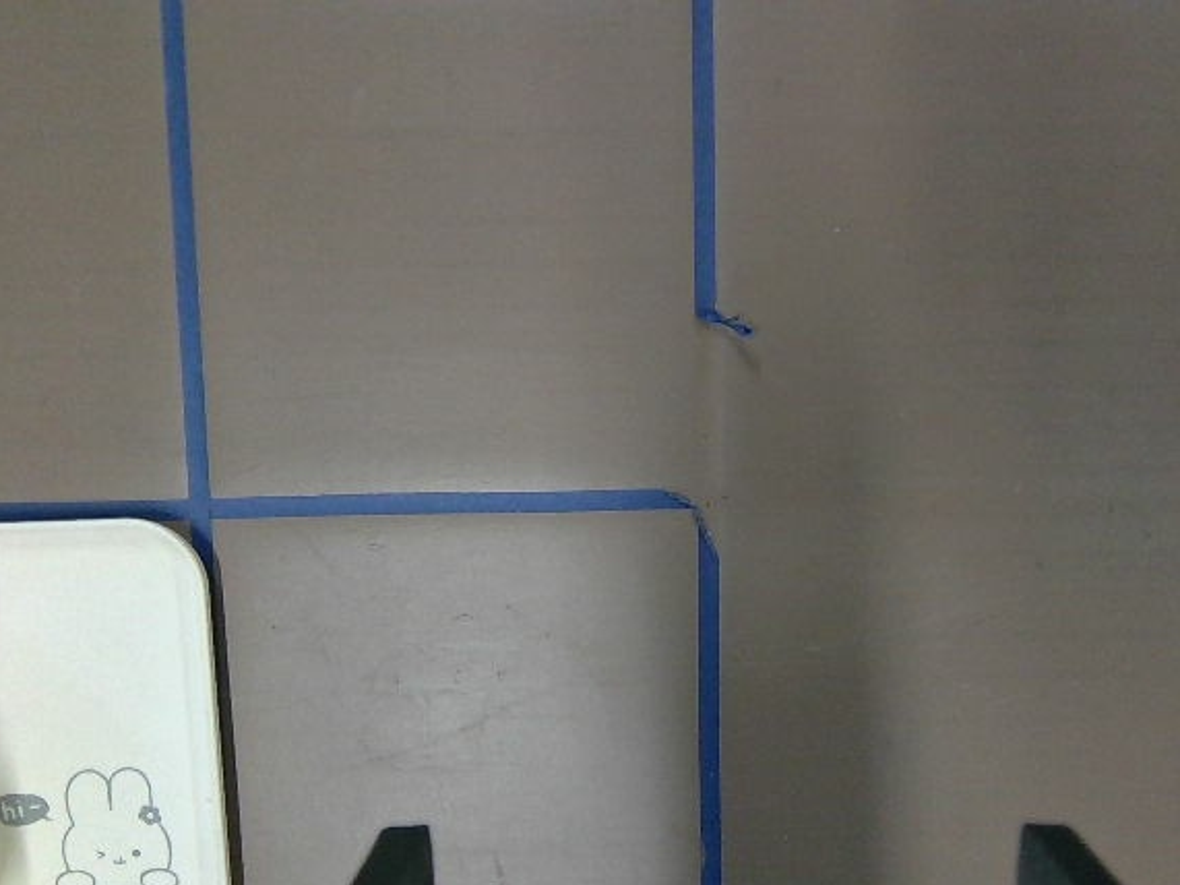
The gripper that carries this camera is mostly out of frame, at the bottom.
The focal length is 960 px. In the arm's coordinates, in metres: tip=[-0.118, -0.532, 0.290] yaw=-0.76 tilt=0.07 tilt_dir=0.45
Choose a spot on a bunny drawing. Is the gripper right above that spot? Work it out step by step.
Bunny drawing: pixel (114, 842)
Going straight down, the gripper lands at: (675, 590)
Offset right in the image ~ -0.277 m
Offset up in the image ~ -0.120 m
Image right, in the arm's axes = (cos(yaw), sin(yaw)) = (cos(-0.76), sin(-0.76)) = (0.725, -0.689)
Image up, in the arm's axes = (-sin(yaw), cos(yaw)) = (0.689, 0.725)
Move = offset right * image right + offset up * image up = -0.277 * (0.725, -0.689) + (-0.120) * (0.689, 0.725) = (-0.284, 0.104) m
Target = tip + move = (-0.118, -0.532) + (-0.284, 0.104) = (-0.402, -0.428) m
Distance to move = sqrt((-0.284)**2 + 0.104**2) = 0.302 m
Lined up (within 0.02 m)? 0.302 >= 0.02, so no
